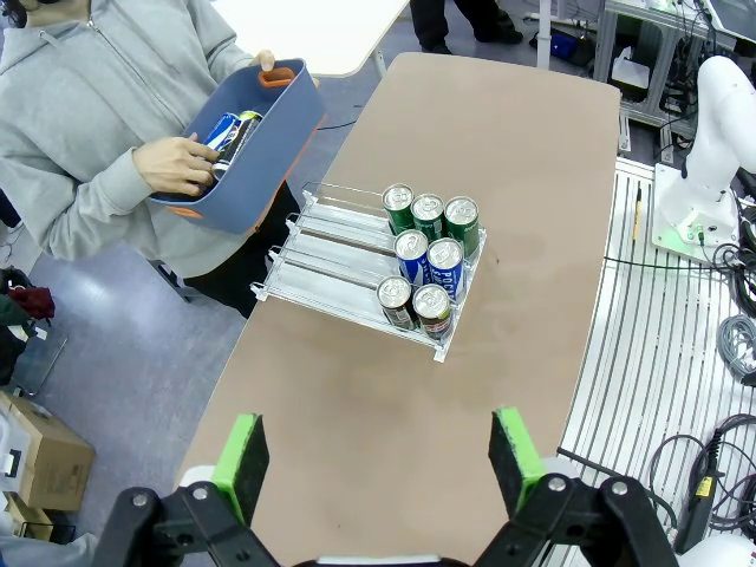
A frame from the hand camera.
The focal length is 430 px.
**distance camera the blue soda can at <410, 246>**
621 mm or so.

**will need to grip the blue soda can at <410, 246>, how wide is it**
43 mm wide.

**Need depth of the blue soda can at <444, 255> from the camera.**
Depth: 602 mm.

